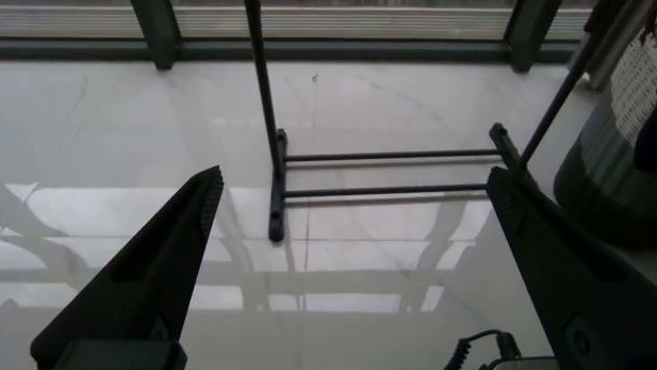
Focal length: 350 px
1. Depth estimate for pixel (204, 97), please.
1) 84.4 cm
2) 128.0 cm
2
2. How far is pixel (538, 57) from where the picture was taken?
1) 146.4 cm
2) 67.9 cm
1
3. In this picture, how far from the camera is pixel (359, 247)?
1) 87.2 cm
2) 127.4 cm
1
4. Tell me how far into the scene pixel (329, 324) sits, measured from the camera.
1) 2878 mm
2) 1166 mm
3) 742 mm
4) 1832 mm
3
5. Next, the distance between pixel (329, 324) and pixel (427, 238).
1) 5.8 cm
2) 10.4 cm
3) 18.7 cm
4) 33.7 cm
4
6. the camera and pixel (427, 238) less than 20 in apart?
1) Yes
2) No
2
